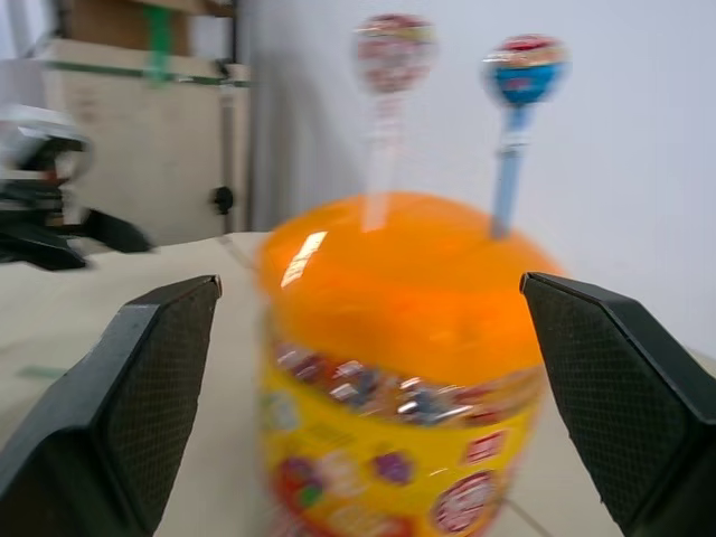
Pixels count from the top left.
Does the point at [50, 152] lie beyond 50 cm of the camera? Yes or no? no
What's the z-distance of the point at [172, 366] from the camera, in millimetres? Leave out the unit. 74
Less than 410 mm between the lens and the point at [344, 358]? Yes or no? yes
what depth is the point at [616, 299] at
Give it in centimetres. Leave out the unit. 7.4
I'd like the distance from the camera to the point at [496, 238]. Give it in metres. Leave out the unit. 0.182
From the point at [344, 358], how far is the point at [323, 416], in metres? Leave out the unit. 0.030
